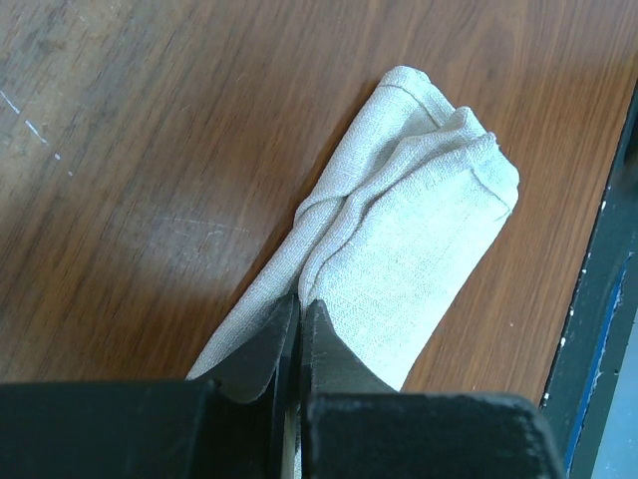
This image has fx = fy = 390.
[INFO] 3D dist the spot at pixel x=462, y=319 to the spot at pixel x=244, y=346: 158 mm.
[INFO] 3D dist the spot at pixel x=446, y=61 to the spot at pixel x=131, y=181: 158 mm.
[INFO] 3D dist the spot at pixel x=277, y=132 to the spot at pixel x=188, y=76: 35 mm.
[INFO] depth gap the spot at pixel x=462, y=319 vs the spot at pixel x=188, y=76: 94 mm.
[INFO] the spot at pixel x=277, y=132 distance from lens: 145 mm.
